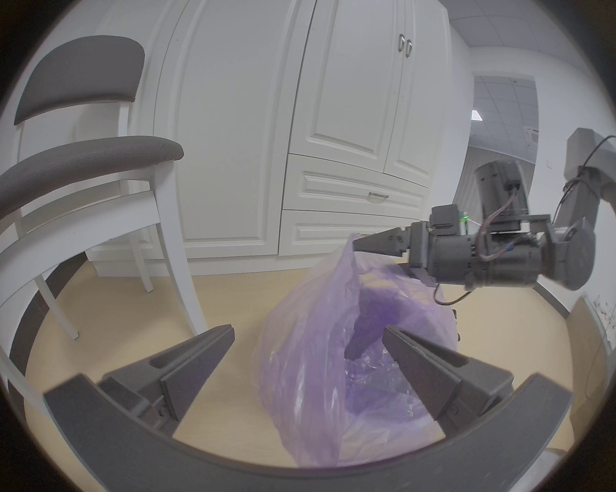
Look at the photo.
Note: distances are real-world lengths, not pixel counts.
- distance from point (378, 228) to point (295, 127)?
- About 55.5 cm
- Between point (299, 199) and point (295, 127), which is at greater depth?
- Point (299, 199)
- Tell me the distance between point (247, 344) and point (299, 199).
- About 46.5 cm
- How far away does point (247, 344) sit from the point where this was shot?
- About 37.8 cm
